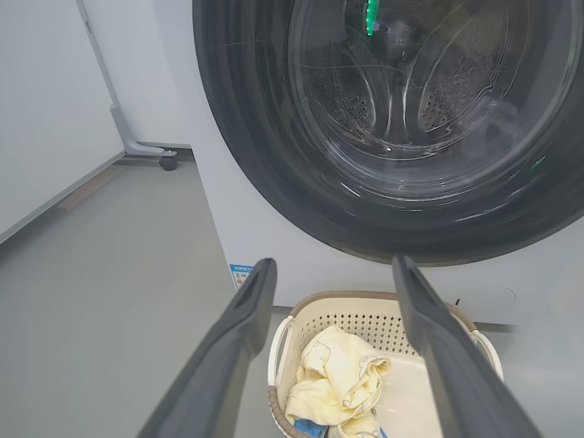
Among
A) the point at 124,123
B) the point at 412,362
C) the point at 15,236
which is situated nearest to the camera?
the point at 412,362

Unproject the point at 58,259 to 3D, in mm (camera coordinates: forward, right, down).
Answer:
(851, -624, 110)

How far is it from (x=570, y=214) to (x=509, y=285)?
19.3cm

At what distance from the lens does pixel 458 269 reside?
470 millimetres

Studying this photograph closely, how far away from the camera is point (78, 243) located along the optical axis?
0.908 m

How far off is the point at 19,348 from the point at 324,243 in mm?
656

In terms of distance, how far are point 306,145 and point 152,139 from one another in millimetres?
1046

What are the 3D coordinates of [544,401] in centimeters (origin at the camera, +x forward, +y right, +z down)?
(44.0, 43.6, 31.6)

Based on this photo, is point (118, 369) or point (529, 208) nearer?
point (529, 208)

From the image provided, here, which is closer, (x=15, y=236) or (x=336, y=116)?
(x=336, y=116)

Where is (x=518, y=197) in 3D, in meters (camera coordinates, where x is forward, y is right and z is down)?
(0.342, 0.283, -0.028)

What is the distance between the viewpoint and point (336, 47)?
1.228ft

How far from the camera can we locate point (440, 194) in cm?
38.9

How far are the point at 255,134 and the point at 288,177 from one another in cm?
7.0

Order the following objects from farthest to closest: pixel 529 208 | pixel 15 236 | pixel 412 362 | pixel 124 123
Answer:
1. pixel 124 123
2. pixel 15 236
3. pixel 412 362
4. pixel 529 208

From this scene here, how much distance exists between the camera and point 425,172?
16.36 inches

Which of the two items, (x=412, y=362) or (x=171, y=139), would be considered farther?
(x=171, y=139)

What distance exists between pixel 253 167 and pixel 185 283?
0.442 m

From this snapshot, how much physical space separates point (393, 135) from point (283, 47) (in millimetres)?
187

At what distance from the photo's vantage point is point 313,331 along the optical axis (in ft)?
1.650

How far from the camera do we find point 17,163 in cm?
88.4

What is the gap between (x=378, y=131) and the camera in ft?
1.395

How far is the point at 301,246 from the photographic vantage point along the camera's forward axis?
510 mm
